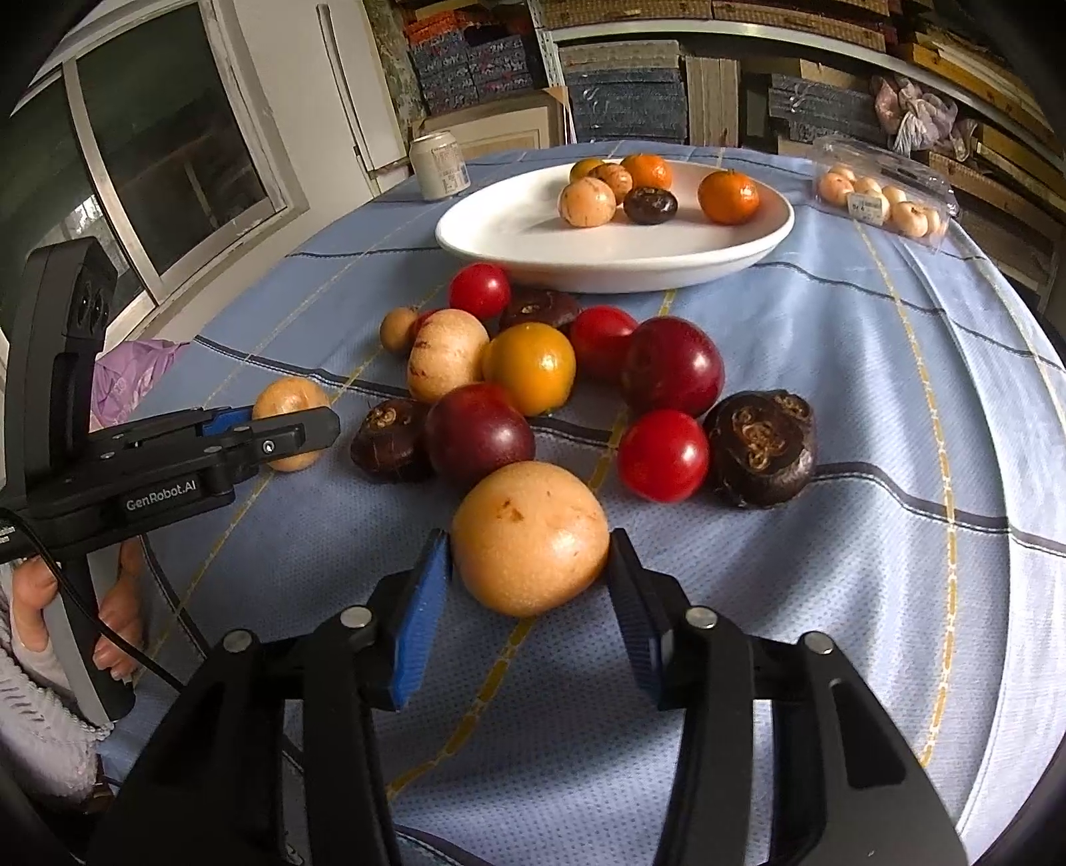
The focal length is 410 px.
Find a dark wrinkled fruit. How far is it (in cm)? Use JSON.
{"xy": [760, 434], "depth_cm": 12.0}
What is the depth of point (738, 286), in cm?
20.5
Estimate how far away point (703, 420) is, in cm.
13.6
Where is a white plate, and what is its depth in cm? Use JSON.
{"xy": [508, 224], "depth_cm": 30.8}
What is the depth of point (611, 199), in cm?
25.8
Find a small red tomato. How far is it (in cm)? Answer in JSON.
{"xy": [664, 455], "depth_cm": 12.0}
